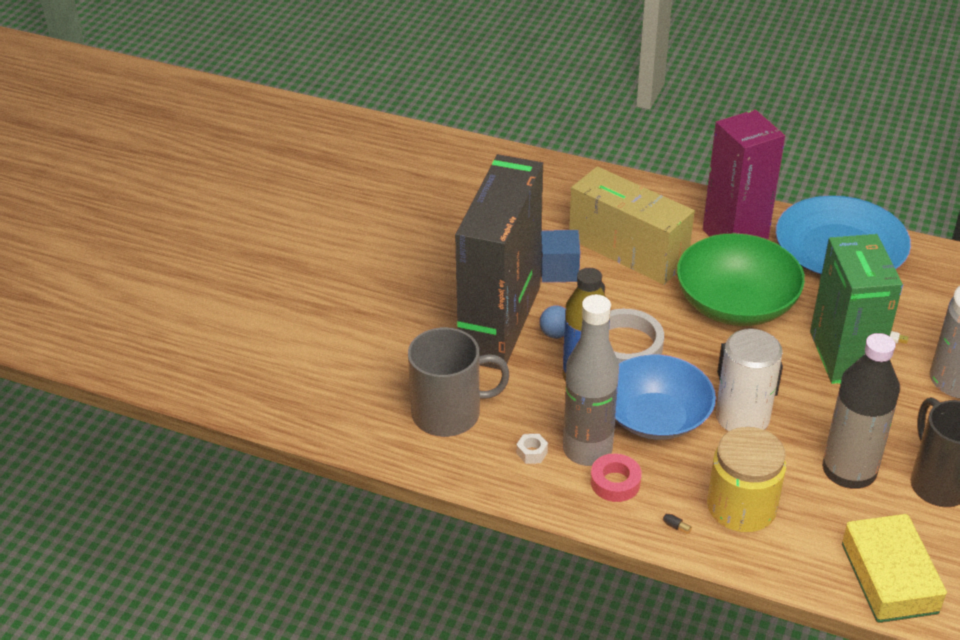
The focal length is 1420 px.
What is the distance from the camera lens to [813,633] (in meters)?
2.610

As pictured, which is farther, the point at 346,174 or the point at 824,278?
the point at 346,174

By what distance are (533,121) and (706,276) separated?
1.974 m

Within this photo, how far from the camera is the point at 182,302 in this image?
191.6 centimetres

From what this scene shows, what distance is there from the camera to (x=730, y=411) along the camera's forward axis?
5.591 feet

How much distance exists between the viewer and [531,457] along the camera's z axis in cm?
168.8

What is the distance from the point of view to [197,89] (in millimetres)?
2301

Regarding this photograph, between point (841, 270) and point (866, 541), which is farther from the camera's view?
point (841, 270)

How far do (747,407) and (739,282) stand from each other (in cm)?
28.9

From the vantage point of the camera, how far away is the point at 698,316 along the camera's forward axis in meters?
1.886

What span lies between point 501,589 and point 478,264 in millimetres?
1142

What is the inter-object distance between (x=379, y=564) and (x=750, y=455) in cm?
130.8

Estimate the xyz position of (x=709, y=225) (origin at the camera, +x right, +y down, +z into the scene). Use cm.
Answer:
(32.2, -13.3, 199.6)

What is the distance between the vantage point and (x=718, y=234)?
6.500 feet

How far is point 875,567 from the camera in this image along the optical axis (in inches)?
60.16

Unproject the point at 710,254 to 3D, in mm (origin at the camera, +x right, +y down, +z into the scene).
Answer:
(314, -89, 1936)

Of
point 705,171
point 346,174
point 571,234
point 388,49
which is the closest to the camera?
point 571,234

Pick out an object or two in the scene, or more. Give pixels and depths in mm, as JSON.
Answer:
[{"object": "cube", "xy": [560, 255], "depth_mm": 1908}, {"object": "bottle", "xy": [862, 416], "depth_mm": 1582}]
